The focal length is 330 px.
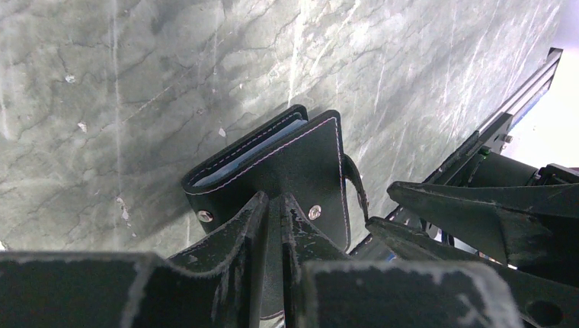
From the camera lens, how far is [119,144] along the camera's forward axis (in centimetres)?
11.3

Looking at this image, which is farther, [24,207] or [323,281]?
[24,207]

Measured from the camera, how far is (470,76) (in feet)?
0.988

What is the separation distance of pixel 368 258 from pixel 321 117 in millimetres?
196

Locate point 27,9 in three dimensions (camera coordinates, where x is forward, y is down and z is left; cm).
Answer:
(8.3, -4.0, 6.8)

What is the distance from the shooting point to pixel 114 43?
3.91 inches

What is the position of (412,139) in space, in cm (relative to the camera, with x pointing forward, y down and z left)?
(27.2, -2.0, -10.2)

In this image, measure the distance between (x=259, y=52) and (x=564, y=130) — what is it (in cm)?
65.8

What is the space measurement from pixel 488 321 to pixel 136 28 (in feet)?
0.372

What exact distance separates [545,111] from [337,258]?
0.680m

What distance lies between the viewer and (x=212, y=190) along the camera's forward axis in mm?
132

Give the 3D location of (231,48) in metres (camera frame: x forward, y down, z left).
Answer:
(0.127, -0.045, 0.022)

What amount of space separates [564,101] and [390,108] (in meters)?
0.511

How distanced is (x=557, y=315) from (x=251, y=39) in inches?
5.72

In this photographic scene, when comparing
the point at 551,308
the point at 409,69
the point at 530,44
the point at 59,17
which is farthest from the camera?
the point at 530,44

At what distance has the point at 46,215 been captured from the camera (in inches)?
4.18

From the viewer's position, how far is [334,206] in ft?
0.614

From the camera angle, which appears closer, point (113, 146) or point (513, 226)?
point (113, 146)

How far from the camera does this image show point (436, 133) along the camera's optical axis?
30.3 centimetres

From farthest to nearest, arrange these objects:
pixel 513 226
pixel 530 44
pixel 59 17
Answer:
1. pixel 530 44
2. pixel 513 226
3. pixel 59 17

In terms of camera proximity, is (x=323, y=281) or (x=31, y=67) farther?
(x=31, y=67)

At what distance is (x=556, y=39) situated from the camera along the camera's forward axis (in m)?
0.501

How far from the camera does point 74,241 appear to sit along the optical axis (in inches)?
4.56
